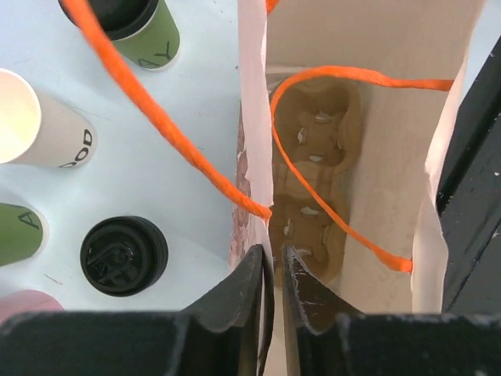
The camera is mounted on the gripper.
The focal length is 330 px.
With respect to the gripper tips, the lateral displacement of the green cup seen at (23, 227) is 27.2 cm to the left.
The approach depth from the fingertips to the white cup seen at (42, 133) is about 15.8 cm.
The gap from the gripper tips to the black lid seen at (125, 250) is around 26.0 cm.
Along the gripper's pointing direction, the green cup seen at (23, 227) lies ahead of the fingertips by 12.7 cm.
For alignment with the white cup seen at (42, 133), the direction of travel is left.
